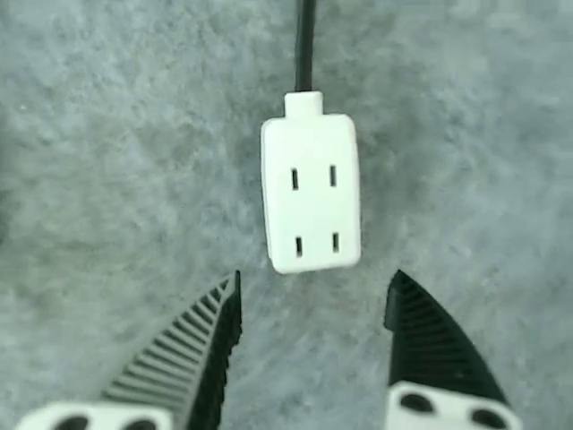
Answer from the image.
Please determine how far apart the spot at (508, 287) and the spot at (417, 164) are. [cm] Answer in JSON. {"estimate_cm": 6.8}
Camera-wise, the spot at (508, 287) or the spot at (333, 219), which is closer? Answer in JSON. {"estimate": "spot at (333, 219)"}
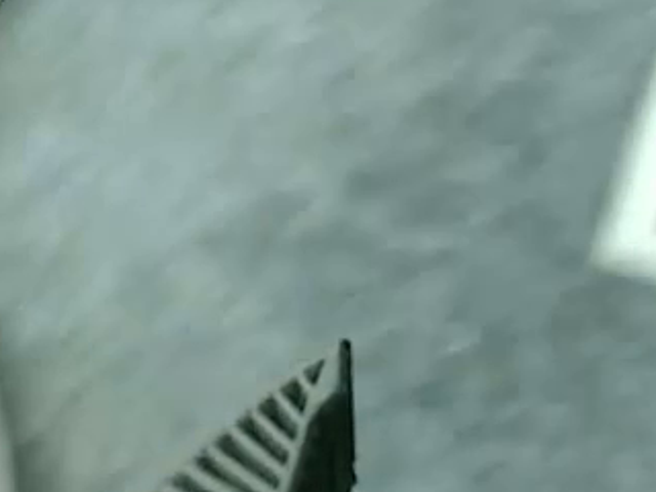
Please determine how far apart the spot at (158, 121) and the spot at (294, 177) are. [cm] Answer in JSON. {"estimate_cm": 3.3}
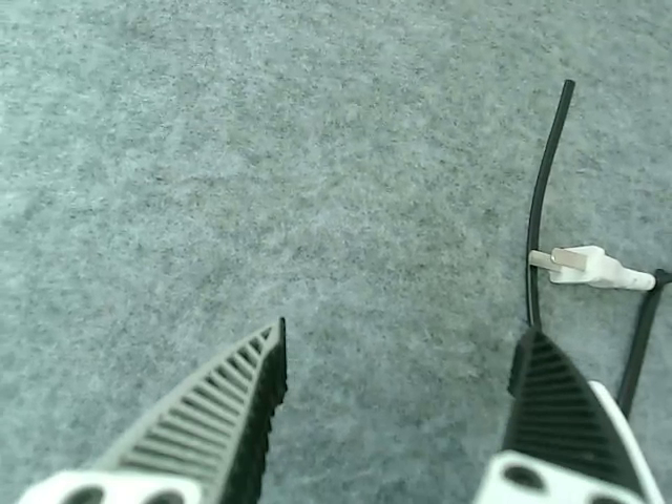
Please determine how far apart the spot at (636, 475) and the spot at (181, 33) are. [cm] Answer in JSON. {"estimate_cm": 24.4}
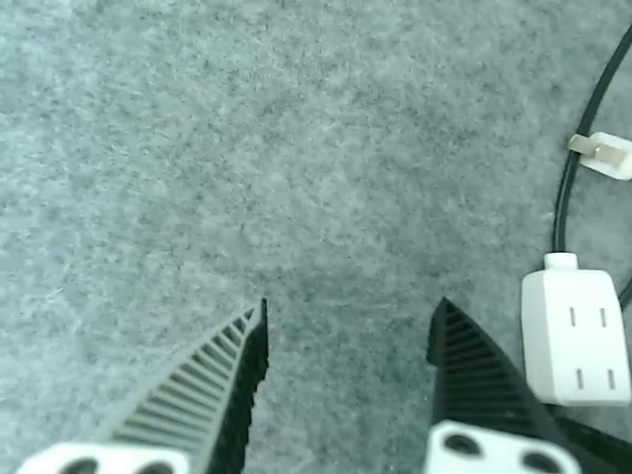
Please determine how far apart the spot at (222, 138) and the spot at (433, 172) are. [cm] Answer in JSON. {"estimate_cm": 8.4}
